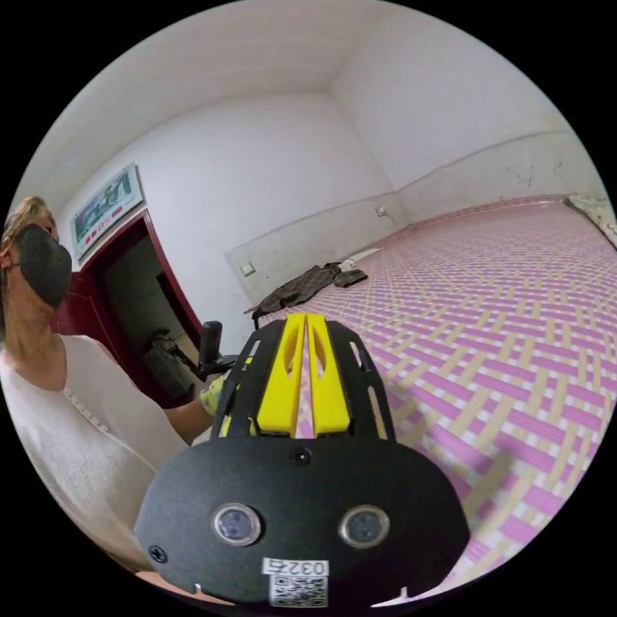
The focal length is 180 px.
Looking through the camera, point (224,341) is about 151 centimetres away.
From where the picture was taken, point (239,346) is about 156 centimetres away.
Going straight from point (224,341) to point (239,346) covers 14 centimetres.
